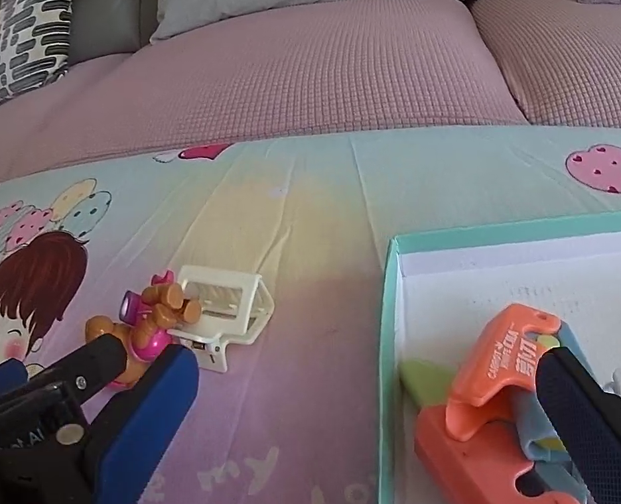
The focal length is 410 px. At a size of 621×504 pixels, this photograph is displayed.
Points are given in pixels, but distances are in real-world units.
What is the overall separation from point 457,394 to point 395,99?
1.039 ft

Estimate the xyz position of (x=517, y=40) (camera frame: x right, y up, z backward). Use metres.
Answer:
(0.276, 0.291, -0.451)

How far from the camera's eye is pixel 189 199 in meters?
0.31

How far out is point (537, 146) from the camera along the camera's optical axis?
0.26 metres

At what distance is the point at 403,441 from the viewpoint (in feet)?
0.52

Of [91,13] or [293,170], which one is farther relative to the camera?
[91,13]

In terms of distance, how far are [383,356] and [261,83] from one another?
0.37m

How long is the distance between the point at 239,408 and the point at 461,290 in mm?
127

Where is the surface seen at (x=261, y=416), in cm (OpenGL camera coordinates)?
(-2.5, -7.9, -18.5)

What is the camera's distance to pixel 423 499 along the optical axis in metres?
0.14

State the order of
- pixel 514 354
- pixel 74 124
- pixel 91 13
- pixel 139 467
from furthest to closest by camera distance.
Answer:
pixel 91 13
pixel 74 124
pixel 514 354
pixel 139 467

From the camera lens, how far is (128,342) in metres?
0.19

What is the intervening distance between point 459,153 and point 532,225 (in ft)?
0.36

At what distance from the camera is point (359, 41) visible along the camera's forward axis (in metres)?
0.47

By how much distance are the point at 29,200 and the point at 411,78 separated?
449mm

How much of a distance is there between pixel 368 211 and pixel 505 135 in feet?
0.43

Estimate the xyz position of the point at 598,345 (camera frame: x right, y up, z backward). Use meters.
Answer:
(0.133, -0.047, -0.154)

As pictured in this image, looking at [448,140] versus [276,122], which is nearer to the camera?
[448,140]

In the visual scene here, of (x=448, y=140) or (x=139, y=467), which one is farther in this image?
(x=448, y=140)

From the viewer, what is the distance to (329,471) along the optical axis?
0.525 feet

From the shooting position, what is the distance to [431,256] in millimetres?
202

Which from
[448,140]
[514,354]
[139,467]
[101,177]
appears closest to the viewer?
[139,467]

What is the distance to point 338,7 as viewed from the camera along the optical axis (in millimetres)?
592
